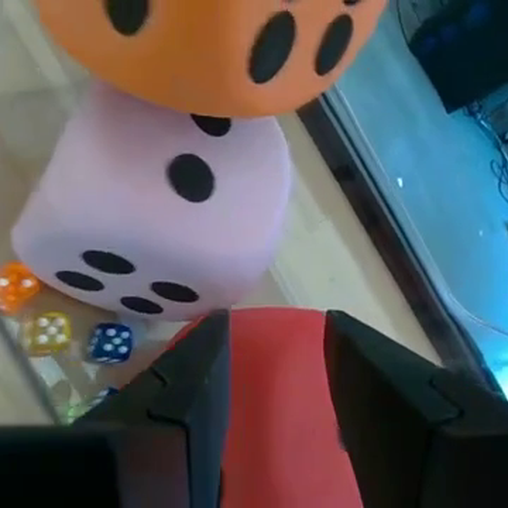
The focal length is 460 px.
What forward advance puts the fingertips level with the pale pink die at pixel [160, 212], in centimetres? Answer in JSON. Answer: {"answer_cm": 3.2}
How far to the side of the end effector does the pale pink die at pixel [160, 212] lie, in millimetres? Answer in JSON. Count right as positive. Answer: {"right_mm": -34}
